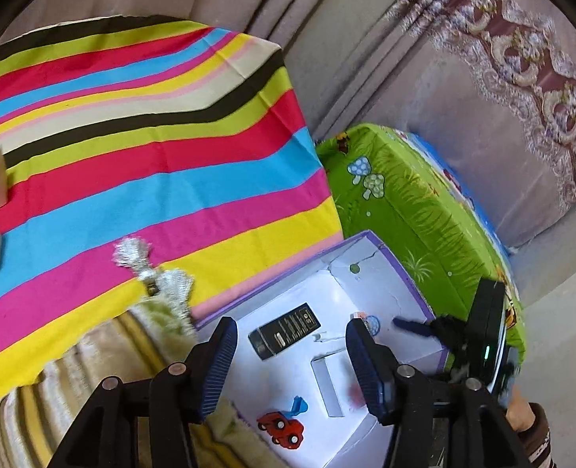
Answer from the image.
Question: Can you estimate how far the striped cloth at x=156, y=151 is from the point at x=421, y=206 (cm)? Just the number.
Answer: 46.6

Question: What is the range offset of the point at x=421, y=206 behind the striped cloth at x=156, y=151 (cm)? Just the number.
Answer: 18.2

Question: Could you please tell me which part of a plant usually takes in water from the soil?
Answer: The roots

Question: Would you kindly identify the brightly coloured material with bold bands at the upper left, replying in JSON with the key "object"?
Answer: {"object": "striped cloth"}

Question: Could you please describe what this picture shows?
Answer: A black gripper is held over an open white container with a few small objects inside, surrounded by brightly striped fabric and a green patterned item.

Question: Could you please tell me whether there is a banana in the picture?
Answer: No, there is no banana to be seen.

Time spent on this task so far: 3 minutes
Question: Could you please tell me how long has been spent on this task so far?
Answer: So far, 3 minutes have been spent on this task.

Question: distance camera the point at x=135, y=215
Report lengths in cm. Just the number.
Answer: 19.4

